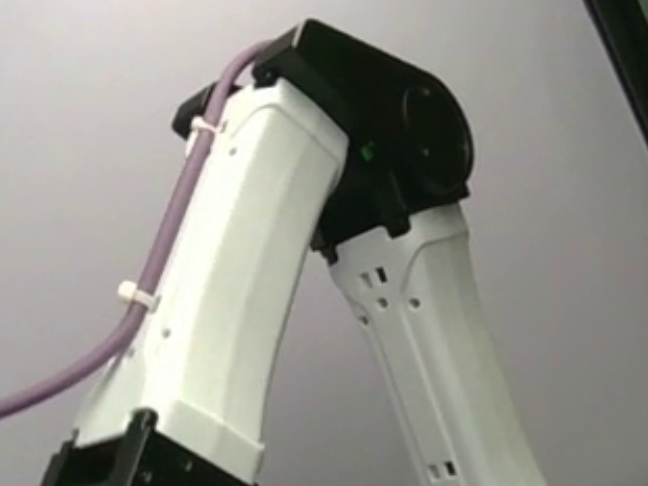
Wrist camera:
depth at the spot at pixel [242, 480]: 12 inches
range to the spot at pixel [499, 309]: 31 inches
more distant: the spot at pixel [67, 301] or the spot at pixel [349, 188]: the spot at pixel [67, 301]
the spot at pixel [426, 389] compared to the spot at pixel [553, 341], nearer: the spot at pixel [426, 389]
